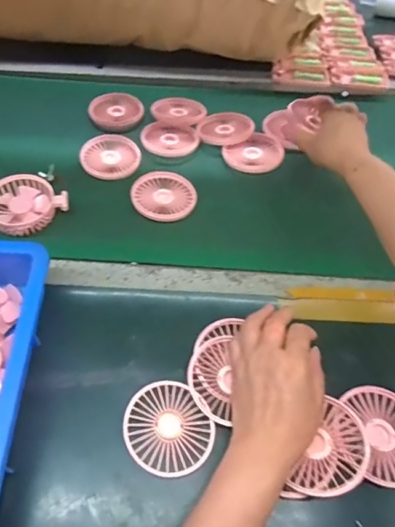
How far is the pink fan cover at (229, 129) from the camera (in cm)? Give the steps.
Endpoints: (197, 132), (255, 124)
Physical span ≈ 9.4 cm
Apparent span = sqrt((255 - 197)^2 + (132 - 124)^2) = 59 px
Focal length ≈ 420 px
Depth = focal length * physical span / apparent span = 420 * 9.4 / 59 = 66.9 cm
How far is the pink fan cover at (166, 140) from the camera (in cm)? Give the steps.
Endpoints: (139, 136), (199, 144)
Physical span ≈ 9.5 cm
Apparent span = sqrt((199 - 139)^2 + (144 - 136)^2) = 61 px
Depth = focal length * physical span / apparent span = 420 * 9.5 / 61 = 65.4 cm
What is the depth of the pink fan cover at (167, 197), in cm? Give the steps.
Endpoints: (129, 195), (197, 195)
Physical span ≈ 9.6 cm
Apparent span = 197 - 129 = 68 px
Depth = focal length * physical span / apparent span = 420 * 9.6 / 68 = 59.3 cm
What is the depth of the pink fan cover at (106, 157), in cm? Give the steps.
Endpoints: (79, 156), (141, 156)
Physical span ≈ 9.6 cm
Apparent span = 141 - 79 = 62 px
Depth = focal length * physical span / apparent span = 420 * 9.6 / 62 = 65.0 cm
